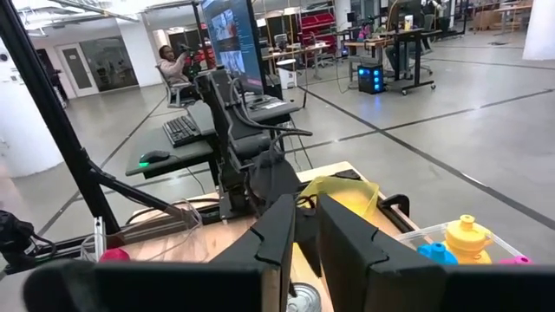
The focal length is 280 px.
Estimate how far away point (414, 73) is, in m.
4.97
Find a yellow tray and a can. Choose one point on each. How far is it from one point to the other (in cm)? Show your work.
Yellow tray: pixel (353, 193), depth ≈ 82.3 cm
Can: pixel (309, 294), depth ≈ 52.9 cm
Offset in the image plane ≈ 22.2 cm
Depth offset = 82.3 - 52.9 = 29.4 cm
Straight-line distance = sqrt(offset in the image plane^2 + depth offset^2) = sqrt(22.2^2 + 29.4^2) = 36.8 cm
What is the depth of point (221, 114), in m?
0.56
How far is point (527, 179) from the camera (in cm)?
218.2
